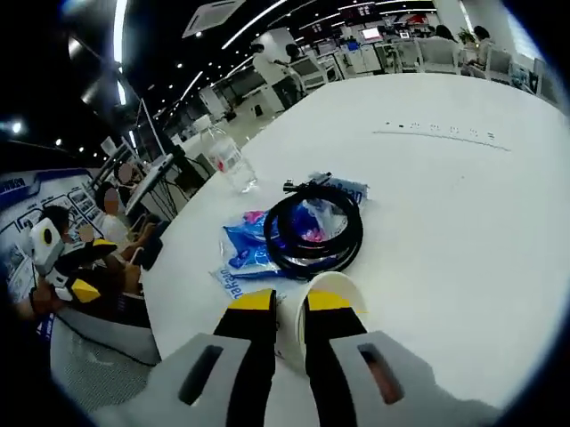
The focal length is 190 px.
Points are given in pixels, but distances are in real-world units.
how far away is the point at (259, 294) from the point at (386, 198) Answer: 18.9 centimetres.
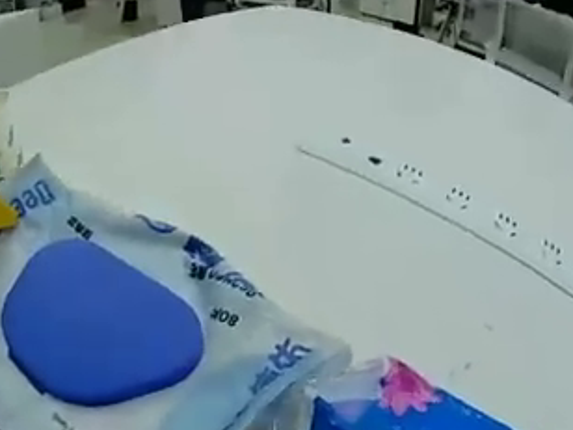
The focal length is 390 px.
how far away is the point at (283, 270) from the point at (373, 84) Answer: 32.9 centimetres.
